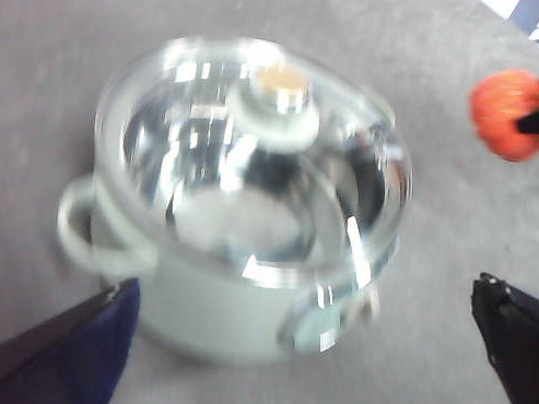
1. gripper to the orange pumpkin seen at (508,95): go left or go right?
Right.
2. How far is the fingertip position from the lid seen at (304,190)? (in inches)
approx 14.5 in
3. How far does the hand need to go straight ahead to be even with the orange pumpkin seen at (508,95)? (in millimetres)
326 mm or so.
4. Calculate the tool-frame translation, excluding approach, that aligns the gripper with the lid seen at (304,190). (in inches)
Go 0.2 in to the left and 4.0 in down.
